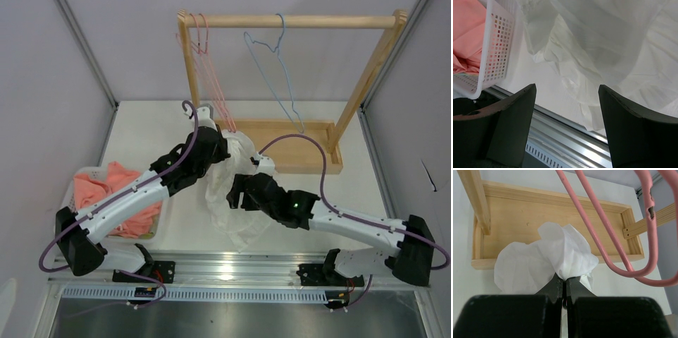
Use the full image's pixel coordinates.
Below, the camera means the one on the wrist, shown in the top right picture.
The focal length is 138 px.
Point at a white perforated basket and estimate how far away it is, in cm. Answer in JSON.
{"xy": [498, 42], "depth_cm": 33.3}
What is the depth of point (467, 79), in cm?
42.8
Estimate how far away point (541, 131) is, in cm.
37.8
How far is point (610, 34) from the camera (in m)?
0.275
